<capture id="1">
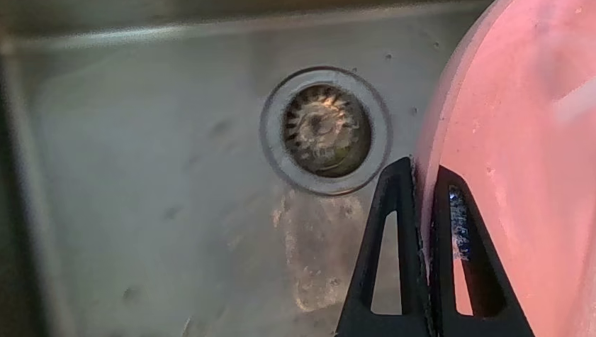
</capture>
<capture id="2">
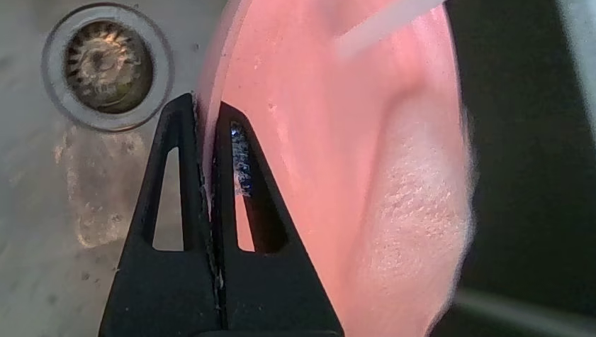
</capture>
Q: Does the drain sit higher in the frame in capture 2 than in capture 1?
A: yes
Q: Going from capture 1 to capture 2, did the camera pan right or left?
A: right
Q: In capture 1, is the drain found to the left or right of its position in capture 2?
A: right
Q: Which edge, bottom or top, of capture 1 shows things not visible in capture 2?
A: top
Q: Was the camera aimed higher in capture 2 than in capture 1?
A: no
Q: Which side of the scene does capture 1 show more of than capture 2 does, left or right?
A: left
